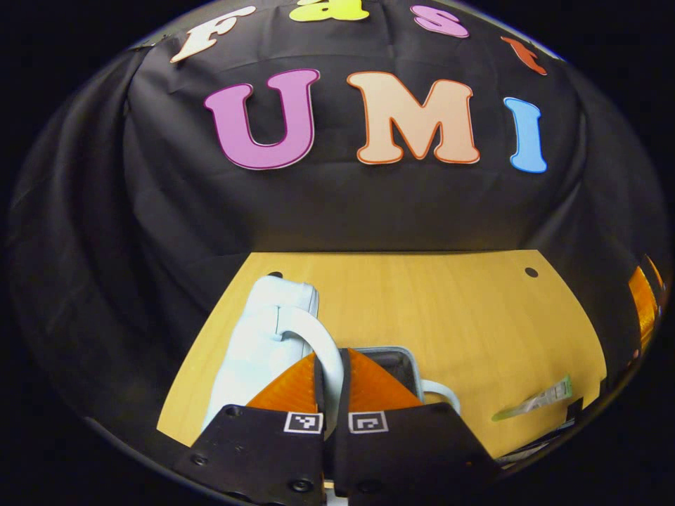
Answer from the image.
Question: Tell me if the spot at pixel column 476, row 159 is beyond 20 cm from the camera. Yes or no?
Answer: yes

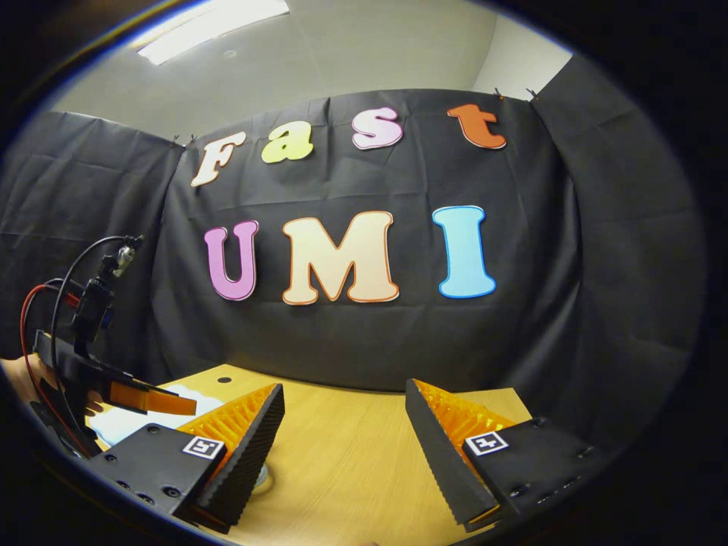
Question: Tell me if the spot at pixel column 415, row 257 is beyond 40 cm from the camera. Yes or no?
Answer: yes

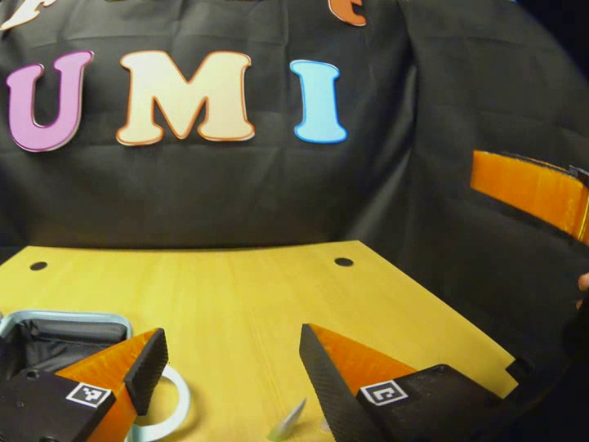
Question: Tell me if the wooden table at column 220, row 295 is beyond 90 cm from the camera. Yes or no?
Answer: no

